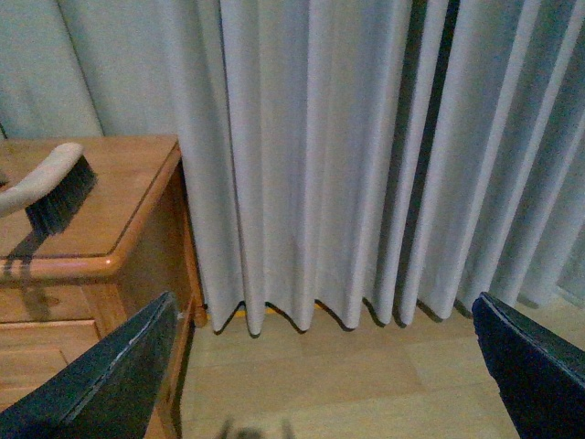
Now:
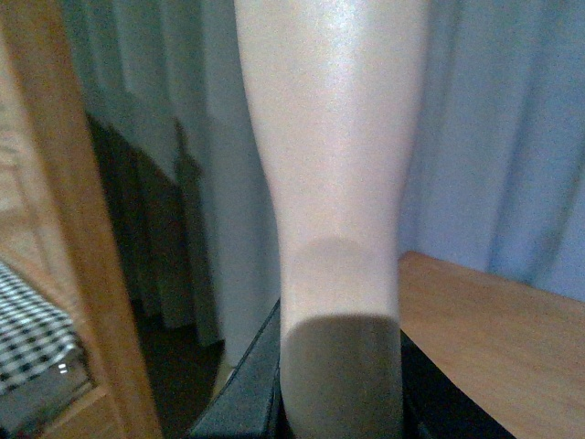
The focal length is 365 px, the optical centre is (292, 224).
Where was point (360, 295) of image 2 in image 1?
moved
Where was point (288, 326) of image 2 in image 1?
moved
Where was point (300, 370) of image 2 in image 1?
moved
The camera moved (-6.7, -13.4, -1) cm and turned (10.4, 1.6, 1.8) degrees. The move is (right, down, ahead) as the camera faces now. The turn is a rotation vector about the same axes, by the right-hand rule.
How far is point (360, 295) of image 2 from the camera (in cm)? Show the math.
Match in image 1: it moved, so can't triangulate
Depth: about 6.8 cm
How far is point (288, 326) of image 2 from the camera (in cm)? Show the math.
Match in image 1: it moved, so can't triangulate
Depth: about 7.2 cm
